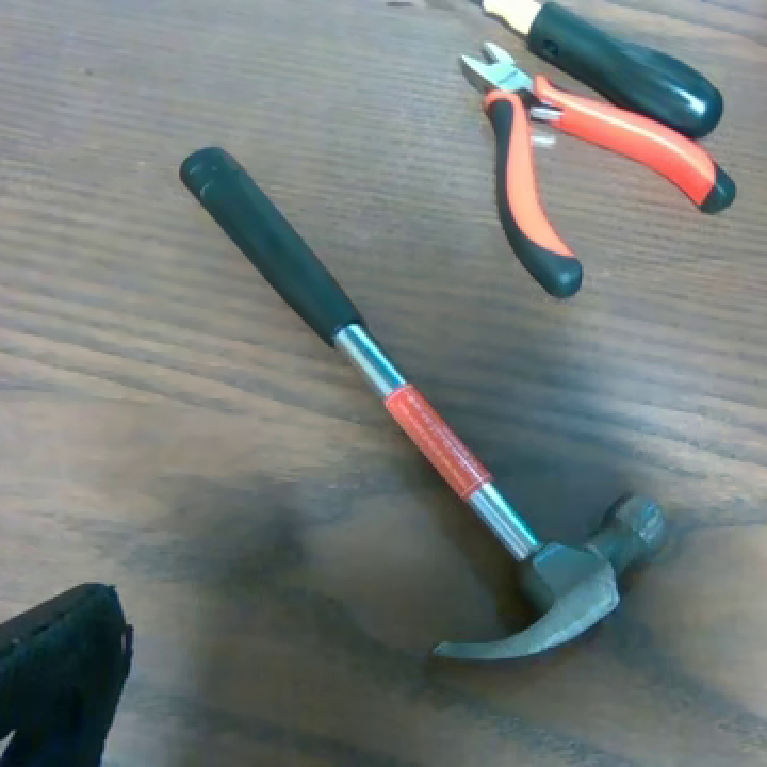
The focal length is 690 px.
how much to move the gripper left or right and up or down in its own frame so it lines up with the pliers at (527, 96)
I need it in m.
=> right 0.021 m / up 0.056 m
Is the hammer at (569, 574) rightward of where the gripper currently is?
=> yes
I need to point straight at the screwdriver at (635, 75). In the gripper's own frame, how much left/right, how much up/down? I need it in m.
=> right 0.059 m / up 0.063 m
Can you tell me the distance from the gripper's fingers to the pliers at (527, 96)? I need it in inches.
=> 7.9 in
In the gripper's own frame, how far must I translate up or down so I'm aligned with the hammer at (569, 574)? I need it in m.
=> down 0.041 m
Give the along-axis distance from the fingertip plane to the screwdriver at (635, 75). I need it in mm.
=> 196 mm
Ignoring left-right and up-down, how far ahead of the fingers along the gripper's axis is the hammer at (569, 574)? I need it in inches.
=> 2.3 in
